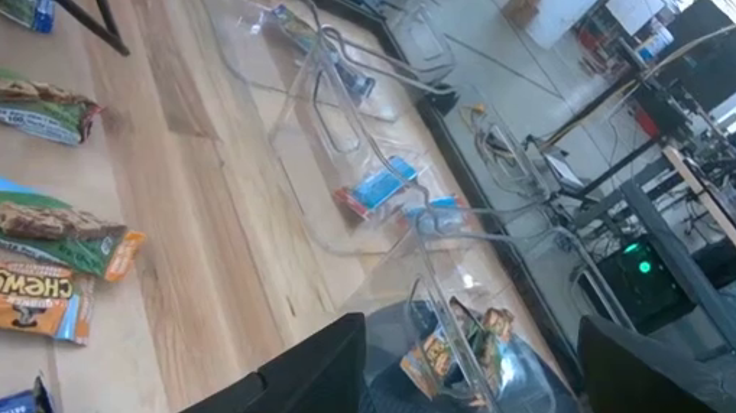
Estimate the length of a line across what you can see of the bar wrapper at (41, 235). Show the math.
Actual size ≈ 3.2 cm
Endpoints: (33, 256), (55, 200)
Apparent size = √((55 - 33)² + (256 - 200)²) = 60 px
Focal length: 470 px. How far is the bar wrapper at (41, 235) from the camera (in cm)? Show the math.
Depth = focal length · actual size / apparent size = 470 · 3.2 / 60 = 25.1 cm
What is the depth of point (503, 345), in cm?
44.7
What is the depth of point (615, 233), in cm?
319.9
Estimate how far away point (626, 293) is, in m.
2.800
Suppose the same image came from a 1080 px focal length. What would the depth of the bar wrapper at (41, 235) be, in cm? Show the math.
Depth = focal length · actual size / apparent size = 1080 · 3.2 / 60 = 57.6 cm
